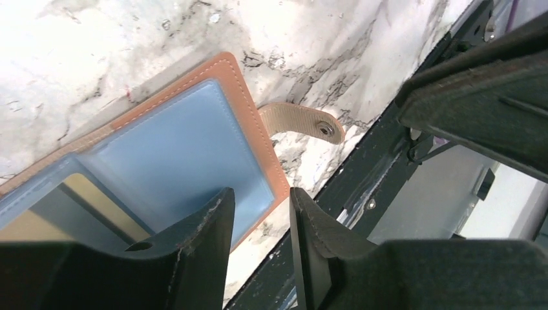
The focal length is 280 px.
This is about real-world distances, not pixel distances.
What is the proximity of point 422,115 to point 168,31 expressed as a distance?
112mm

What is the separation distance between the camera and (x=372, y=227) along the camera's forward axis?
31.9 centimetres

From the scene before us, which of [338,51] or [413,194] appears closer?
[338,51]

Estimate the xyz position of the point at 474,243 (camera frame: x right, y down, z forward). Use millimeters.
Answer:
(24, 10, 34)

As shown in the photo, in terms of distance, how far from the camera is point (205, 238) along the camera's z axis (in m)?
0.085

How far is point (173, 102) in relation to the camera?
115 mm

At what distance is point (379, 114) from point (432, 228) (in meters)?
0.361

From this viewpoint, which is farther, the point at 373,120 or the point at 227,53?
the point at 373,120

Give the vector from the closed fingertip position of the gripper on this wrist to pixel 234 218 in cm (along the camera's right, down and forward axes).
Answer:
(-1.7, 1.6, 1.1)

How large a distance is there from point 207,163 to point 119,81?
0.051 metres

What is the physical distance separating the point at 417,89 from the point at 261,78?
0.259 feet

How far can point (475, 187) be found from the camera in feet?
2.108

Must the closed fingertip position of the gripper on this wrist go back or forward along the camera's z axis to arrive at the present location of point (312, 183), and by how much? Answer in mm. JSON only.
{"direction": "forward", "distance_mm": 71}

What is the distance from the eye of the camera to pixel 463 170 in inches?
20.54

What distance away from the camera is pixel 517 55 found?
11.1 centimetres

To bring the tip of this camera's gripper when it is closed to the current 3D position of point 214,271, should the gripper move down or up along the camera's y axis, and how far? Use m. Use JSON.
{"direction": "down", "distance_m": 0.021}

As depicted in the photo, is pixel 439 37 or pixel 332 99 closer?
pixel 332 99

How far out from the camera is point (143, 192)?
0.396 feet

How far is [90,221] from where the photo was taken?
111 millimetres

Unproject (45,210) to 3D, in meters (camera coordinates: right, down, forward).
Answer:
(-0.084, 0.019, 0.100)

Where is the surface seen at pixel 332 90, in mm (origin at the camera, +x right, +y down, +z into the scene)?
(40, -49, 199)

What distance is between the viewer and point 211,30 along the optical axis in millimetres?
128

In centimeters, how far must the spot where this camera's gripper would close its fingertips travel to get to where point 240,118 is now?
4.1

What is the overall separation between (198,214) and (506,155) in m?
0.130

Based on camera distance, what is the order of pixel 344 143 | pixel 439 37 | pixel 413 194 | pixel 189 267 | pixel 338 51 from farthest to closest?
1. pixel 413 194
2. pixel 439 37
3. pixel 344 143
4. pixel 338 51
5. pixel 189 267

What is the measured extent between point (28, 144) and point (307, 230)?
0.335 feet

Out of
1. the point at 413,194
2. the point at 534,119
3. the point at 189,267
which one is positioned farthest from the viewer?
the point at 413,194
